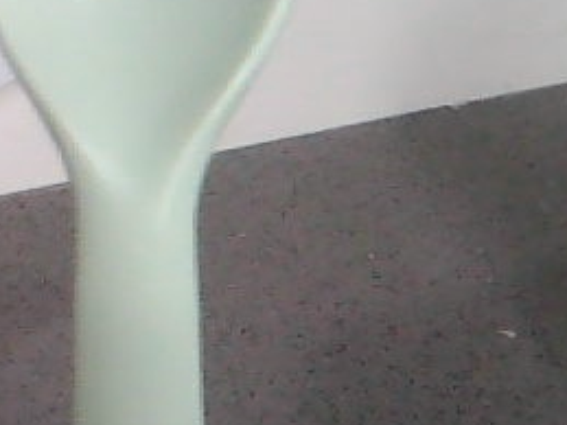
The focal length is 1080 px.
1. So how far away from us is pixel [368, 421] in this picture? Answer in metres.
0.58 metres
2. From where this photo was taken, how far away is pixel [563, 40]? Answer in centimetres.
79 centimetres
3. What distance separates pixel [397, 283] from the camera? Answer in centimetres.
66 centimetres
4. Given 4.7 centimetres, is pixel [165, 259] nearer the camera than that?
no
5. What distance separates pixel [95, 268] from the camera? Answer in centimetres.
12 centimetres
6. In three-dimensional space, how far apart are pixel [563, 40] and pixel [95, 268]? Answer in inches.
28 inches
